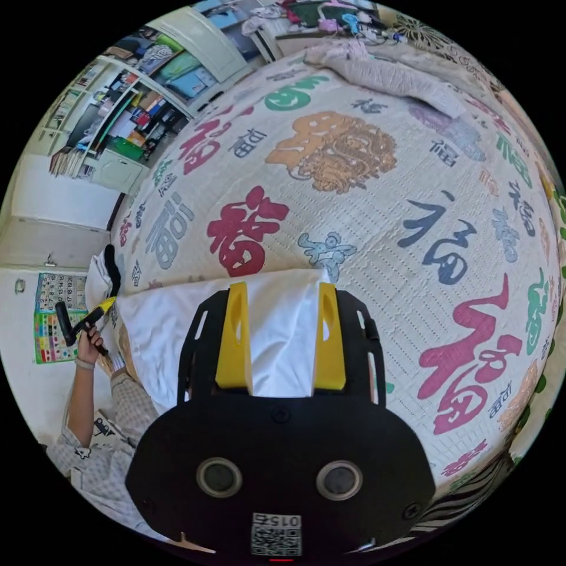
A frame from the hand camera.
Report the depth value at point (168, 164). I need it in inches.

Looks like 11.9 inches.

Give the pixel coordinates of a quilt. (Use unknown if it's out of view.)

(365, 236)

